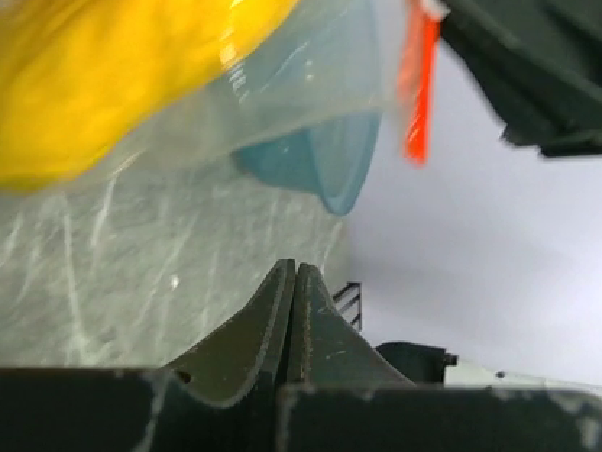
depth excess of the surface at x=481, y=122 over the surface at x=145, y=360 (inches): 15.5
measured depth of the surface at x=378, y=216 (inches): 31.6
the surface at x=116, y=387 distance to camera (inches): 1.3
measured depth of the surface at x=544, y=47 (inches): 7.0
